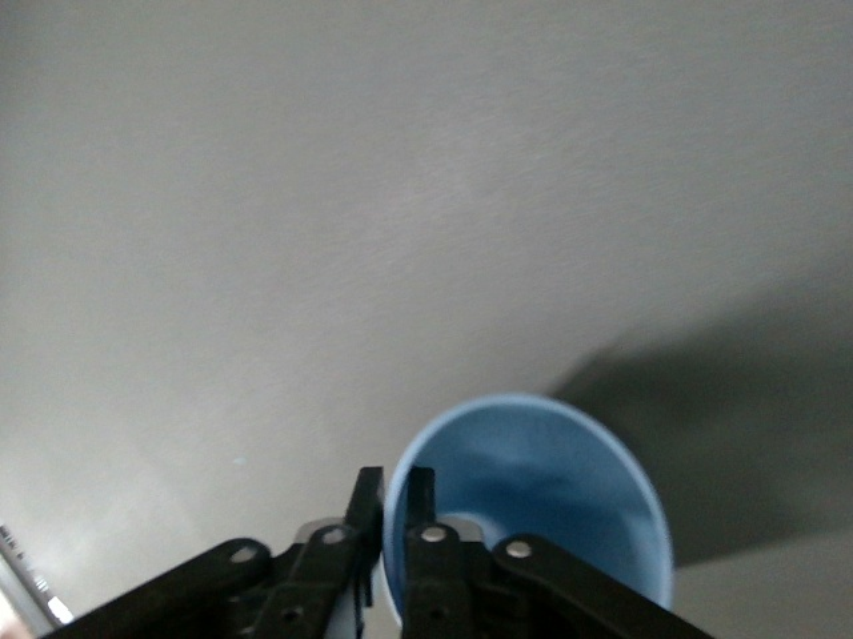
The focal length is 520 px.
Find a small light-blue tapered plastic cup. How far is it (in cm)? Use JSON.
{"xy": [523, 462], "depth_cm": 17.8}
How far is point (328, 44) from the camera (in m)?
0.191
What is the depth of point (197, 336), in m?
0.318
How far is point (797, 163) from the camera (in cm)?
12.9
